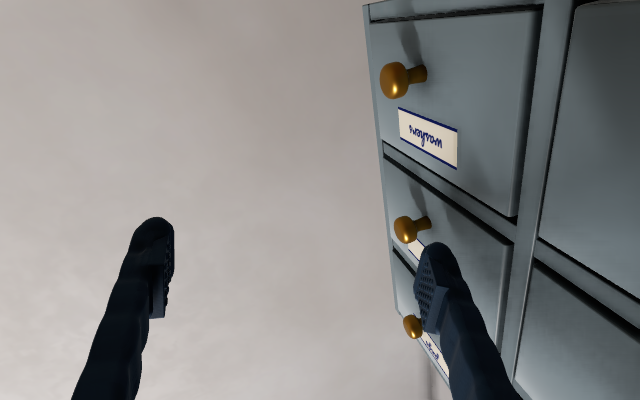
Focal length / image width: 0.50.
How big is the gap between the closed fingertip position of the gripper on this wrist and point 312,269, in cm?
44.2

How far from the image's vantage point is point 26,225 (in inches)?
17.32

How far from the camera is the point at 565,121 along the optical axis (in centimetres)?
10.5

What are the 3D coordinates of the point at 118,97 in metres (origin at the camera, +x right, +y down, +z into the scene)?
(-0.248, -0.126, 0.406)

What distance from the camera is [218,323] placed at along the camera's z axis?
0.60 metres

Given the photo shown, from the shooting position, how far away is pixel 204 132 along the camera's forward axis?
1.479 feet

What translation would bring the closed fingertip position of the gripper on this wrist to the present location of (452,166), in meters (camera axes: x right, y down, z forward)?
(0.079, -0.047, -0.002)

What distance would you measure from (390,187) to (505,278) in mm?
120

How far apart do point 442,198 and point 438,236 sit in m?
0.03

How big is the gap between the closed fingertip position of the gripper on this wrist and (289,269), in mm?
430

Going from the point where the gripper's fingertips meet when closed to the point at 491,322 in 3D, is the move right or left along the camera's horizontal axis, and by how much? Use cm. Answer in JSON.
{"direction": "right", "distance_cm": 10.4}

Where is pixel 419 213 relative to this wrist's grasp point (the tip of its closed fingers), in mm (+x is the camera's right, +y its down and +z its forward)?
(79, -21, 54)

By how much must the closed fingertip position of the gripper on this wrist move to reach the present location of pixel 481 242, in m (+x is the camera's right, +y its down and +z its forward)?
(0.092, -0.008, -0.006)

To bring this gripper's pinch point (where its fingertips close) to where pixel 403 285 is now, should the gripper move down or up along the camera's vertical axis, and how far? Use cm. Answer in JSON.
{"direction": "down", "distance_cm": 5.0}

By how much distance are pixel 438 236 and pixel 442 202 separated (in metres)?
0.03

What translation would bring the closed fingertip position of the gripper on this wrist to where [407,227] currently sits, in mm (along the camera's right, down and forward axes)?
(65, -13, 34)

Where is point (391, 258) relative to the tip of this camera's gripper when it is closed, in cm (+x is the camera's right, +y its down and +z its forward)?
(8.0, 2.8, 15.0)

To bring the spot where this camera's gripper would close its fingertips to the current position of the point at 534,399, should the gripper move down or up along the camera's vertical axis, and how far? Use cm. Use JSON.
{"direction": "down", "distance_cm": 6.9}

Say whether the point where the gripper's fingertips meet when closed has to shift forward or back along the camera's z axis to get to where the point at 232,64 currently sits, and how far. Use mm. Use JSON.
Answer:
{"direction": "forward", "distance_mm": 250}

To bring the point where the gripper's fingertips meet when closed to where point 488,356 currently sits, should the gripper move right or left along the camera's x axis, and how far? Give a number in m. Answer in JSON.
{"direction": "right", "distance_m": 0.063}
